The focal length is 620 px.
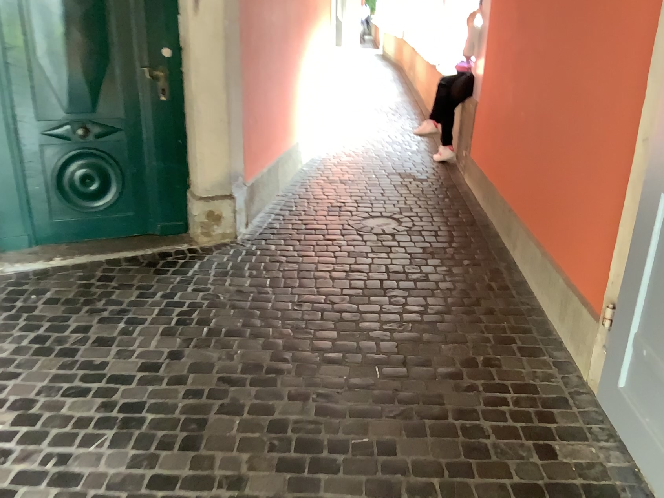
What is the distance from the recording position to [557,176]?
2.90 meters

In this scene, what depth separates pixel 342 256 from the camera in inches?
139

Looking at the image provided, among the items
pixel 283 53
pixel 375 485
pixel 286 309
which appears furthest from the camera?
pixel 283 53

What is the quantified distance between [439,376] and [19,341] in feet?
5.87

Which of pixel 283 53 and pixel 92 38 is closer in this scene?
pixel 92 38

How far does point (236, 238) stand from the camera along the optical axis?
3769mm

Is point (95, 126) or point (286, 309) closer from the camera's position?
point (286, 309)

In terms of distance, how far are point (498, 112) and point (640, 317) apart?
92.7 inches

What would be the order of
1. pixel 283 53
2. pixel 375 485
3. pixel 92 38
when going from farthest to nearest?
pixel 283 53 > pixel 92 38 > pixel 375 485

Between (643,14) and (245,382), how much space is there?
1922mm

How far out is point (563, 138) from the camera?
2821mm

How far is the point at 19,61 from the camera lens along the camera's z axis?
3240mm

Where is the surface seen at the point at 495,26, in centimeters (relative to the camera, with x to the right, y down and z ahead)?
(111, -150, 423)

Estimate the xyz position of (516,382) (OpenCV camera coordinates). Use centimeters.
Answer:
(72, 52, 243)

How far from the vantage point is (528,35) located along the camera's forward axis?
11.3ft

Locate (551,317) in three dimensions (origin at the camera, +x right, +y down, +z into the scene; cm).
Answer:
(101, 32, 286)

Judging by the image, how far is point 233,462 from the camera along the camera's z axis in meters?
2.01

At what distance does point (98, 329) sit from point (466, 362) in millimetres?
1615

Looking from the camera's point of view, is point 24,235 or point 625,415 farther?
point 24,235

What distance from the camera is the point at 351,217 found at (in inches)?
161

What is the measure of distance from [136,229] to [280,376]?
1.76 m

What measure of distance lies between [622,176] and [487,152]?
2.18 meters

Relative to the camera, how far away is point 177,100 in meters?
3.60
